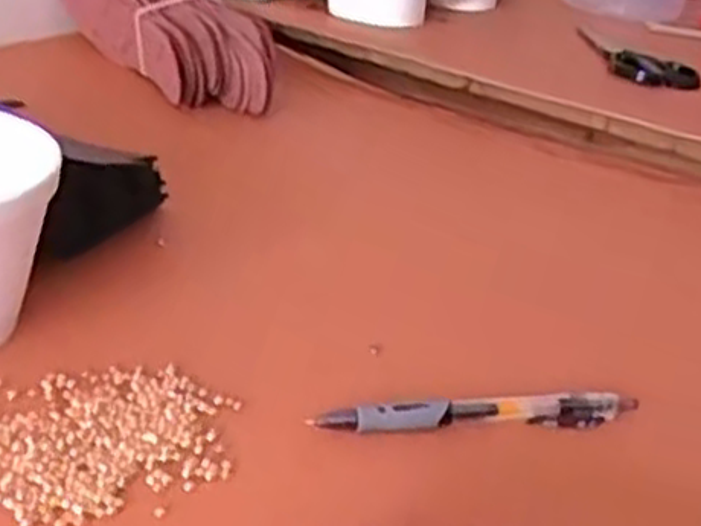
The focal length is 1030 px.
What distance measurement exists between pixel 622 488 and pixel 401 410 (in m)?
0.097

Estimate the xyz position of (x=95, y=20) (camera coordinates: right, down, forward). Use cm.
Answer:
(-20.7, -19.7, 83.5)

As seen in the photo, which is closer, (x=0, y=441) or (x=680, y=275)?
(x=0, y=441)

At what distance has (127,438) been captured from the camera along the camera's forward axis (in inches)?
15.23

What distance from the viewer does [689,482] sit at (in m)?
0.427

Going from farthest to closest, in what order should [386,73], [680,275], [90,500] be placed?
[386,73] → [680,275] → [90,500]

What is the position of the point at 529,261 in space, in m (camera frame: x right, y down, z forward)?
(0.129, -0.001, 0.745)

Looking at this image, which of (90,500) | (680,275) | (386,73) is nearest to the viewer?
(90,500)

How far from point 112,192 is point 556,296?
37.3 cm

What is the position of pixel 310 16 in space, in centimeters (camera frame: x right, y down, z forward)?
(-3.3, -19.8, 82.9)

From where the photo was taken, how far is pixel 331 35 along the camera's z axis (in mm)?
826

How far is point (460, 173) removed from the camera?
76.3 centimetres

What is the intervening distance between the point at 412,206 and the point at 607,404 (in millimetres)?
347

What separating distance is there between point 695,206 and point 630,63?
135 millimetres

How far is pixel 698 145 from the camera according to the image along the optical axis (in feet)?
2.208

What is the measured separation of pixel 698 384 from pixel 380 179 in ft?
0.899

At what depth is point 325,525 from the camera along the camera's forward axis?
1.251 feet

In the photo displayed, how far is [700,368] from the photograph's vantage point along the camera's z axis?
2.413 ft

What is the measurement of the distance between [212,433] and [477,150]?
0.423 metres

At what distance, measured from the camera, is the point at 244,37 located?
0.718 metres

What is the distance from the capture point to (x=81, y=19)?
0.860 metres

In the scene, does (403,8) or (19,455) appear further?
(403,8)

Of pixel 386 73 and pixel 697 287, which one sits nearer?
pixel 697 287
